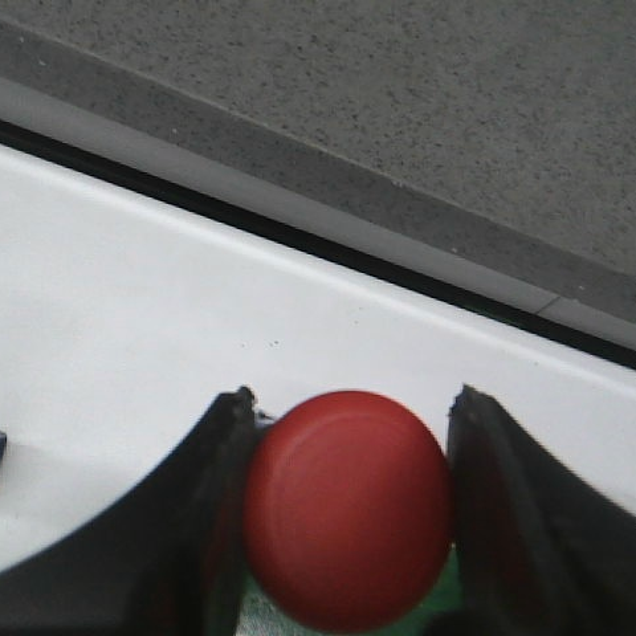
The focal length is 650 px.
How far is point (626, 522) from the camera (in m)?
0.078
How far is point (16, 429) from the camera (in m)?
0.311
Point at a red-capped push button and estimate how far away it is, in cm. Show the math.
Pixel: (350, 486)
Endpoints: (245, 511), (451, 511)
Size in the image = 451 - 245 = 206 px
Physical size ≈ 3.4 cm
Distance = focal length × physical size / size in the image = 650 × 3.4 / 206 = 10.7 cm
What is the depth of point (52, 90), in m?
0.330
